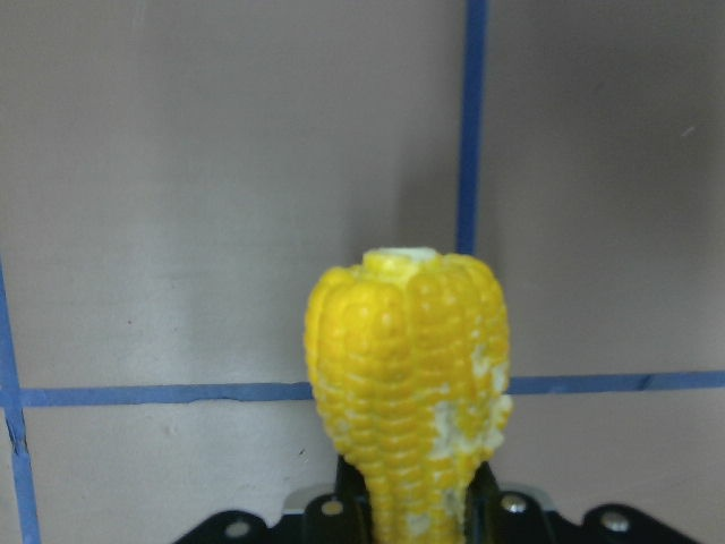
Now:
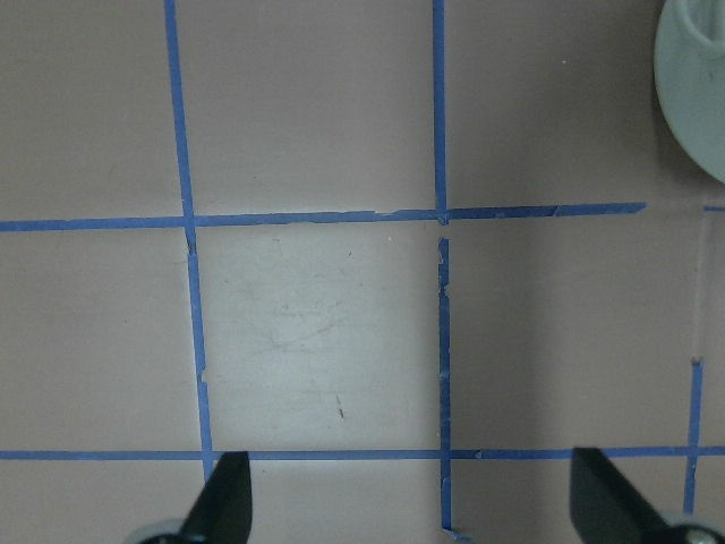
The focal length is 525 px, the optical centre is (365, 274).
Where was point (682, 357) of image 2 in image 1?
out of view
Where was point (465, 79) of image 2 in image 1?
[509, 163]
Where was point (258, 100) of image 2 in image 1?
[133, 188]
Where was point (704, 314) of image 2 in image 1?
out of view
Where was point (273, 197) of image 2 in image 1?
[164, 358]
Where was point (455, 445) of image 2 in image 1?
out of view
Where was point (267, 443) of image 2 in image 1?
out of view
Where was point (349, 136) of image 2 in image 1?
[302, 256]
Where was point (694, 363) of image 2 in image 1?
out of view
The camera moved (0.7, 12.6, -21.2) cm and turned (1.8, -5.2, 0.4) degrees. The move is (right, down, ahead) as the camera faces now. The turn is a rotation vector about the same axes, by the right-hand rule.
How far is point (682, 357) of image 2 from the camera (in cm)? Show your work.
Same point in image 1: out of view, so can't triangulate
Depth by eye: about 50.1 cm
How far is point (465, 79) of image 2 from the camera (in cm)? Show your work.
Same point in image 1: (509, 163)
Lens distortion: small
With the camera's turn undone = (509, 163) rotated by (-1.8, 5.2, -0.4) degrees = (560, 176)
Shift in y = 176 - 79 = 97 px
Pixels from centre = 176 - 274 = -98 px
Depth = (focal length * move down - pixels from centre * move ahead) / shift = (525 * 12.6 - (-98) * (-21.2)) / 97 = (6615 - 2077.6) / 97 = 4537.4 / 97 = 46.8 cm
